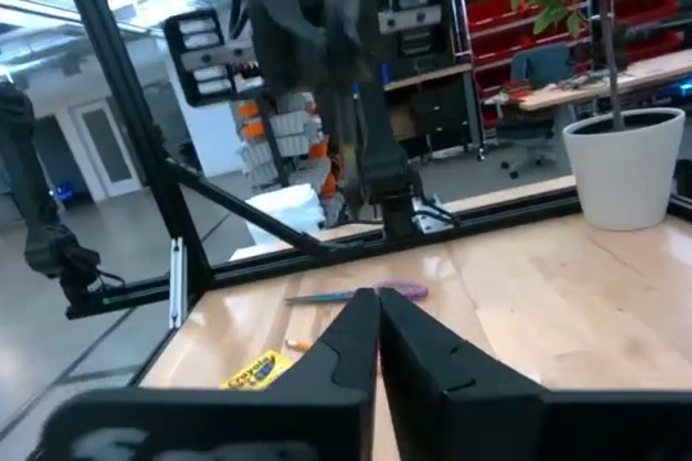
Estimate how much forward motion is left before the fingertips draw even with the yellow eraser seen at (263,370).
about 0.252 m
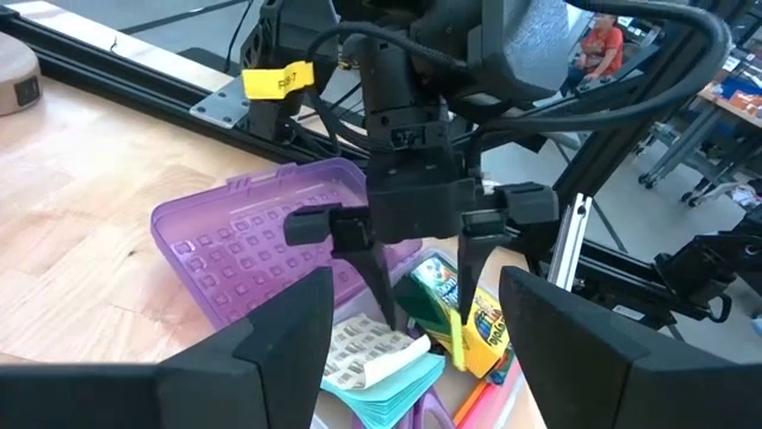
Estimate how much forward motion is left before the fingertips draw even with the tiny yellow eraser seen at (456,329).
about 0.159 m
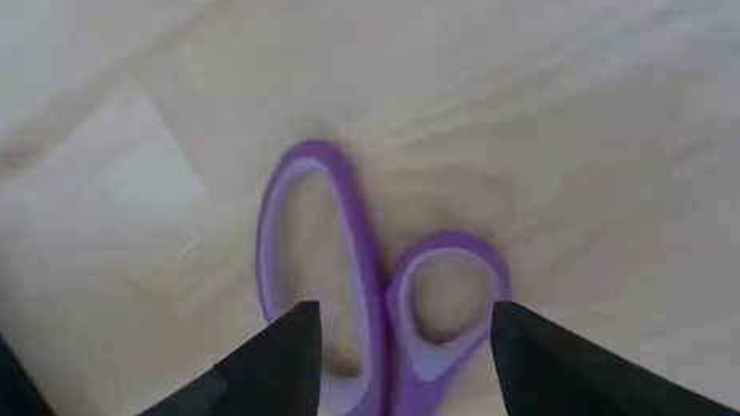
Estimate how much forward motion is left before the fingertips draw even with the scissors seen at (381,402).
about 0.038 m
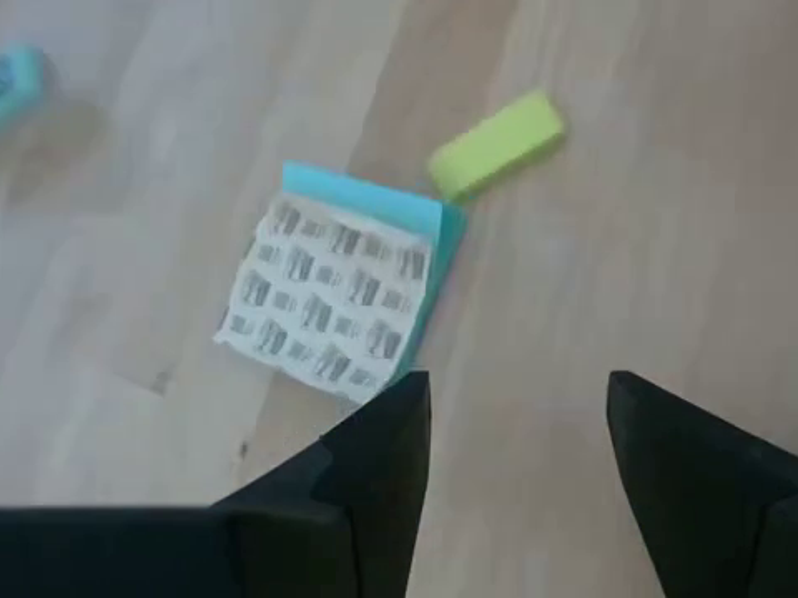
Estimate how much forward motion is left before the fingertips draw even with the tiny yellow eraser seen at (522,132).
about 0.101 m
